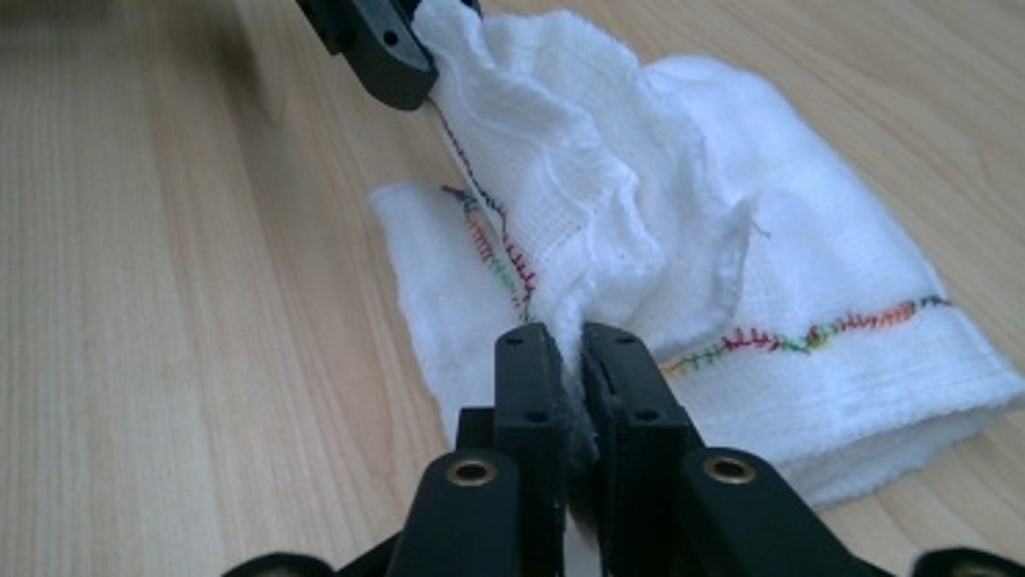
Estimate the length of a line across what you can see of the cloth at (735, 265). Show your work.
Actual size ≈ 16.5 cm
Endpoints: (371, 200), (958, 306)
Size in pixels = √((958 − 371)² + (306 − 200)²) = 596 px
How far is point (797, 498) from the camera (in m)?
0.063
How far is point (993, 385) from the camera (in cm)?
13.5
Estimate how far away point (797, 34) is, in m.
0.259
